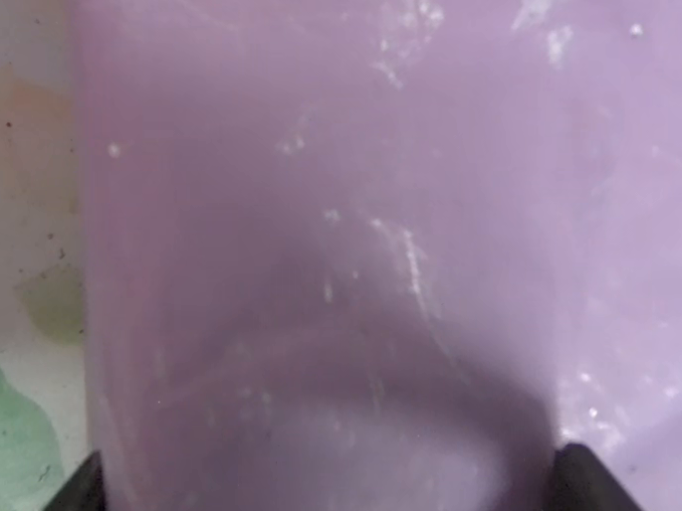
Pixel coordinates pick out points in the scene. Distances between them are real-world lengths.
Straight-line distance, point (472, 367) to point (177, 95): 4.8 cm.
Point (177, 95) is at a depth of 6.7 cm.
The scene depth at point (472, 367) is 8.8 cm.
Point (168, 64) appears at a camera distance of 6.6 cm.
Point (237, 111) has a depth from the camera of 6.9 cm.
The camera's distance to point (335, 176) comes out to 7.4 cm.
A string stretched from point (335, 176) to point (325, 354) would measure 1.9 cm.
